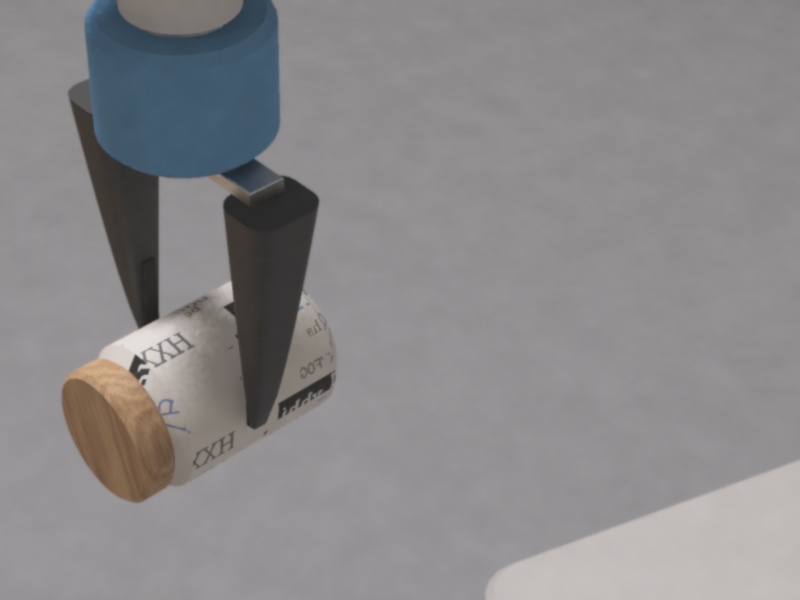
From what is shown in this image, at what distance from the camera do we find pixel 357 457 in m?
2.170

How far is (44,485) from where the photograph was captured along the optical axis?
2.099 metres

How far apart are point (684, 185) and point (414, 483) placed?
2.515ft

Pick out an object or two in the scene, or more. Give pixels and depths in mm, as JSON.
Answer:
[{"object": "jar", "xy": [185, 395], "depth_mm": 678}]

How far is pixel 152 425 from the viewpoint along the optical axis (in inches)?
26.44

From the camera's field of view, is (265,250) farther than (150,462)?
No

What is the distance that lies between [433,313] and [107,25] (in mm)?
1804

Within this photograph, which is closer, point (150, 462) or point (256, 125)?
point (256, 125)

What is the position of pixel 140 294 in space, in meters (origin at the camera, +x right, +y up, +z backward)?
(-0.102, 0.002, -0.715)

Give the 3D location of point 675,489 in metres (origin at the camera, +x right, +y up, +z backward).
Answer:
(0.328, -0.226, -2.164)

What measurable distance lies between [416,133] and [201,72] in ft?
7.057

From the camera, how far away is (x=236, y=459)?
2154 millimetres

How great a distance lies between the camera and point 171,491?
210.5cm

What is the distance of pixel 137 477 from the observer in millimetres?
680

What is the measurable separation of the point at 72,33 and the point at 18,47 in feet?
0.305

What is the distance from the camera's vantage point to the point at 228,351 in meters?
0.692

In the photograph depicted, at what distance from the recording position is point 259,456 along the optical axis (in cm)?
216.0

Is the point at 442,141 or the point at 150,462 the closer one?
the point at 150,462
